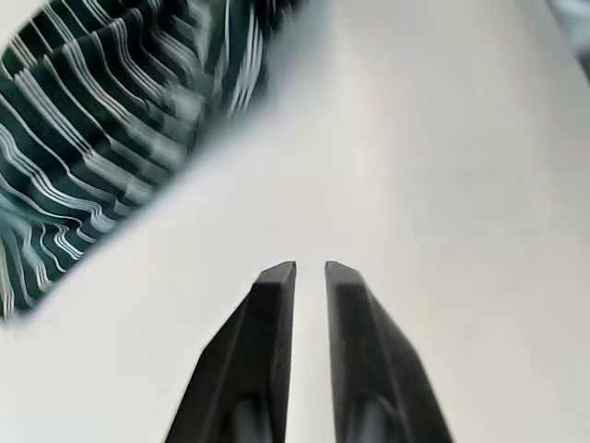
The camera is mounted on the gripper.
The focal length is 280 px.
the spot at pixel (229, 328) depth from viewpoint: 7 cm
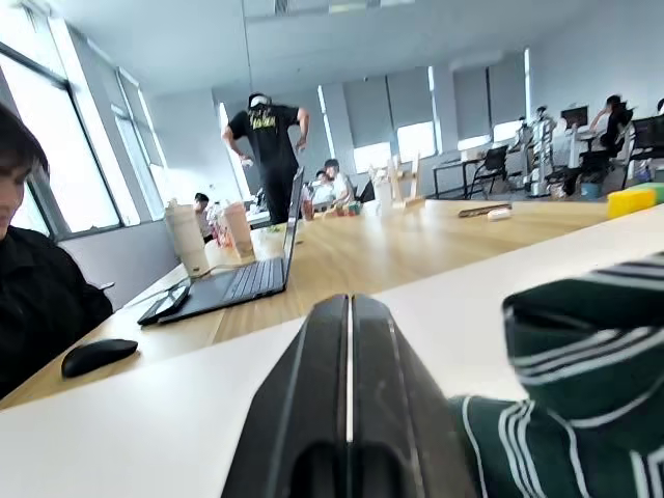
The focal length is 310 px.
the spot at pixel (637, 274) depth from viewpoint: 9 cm
